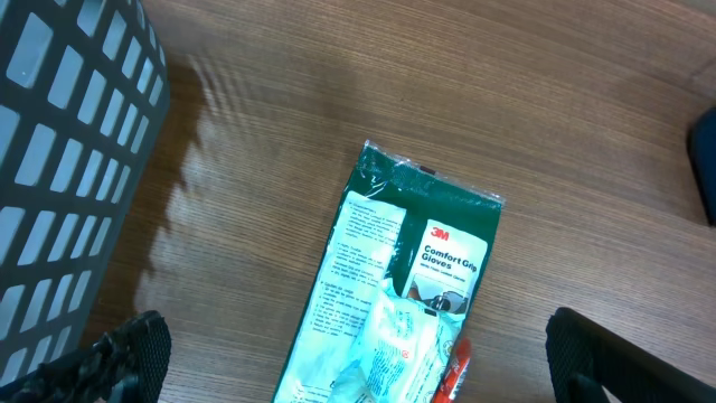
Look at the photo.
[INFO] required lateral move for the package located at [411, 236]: right
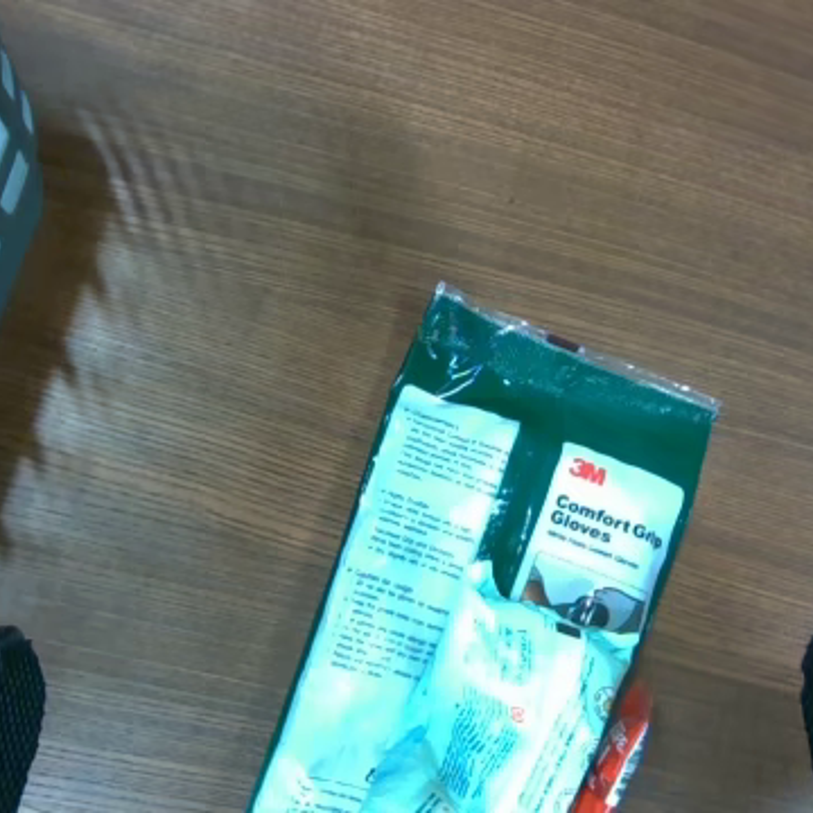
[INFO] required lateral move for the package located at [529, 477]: right
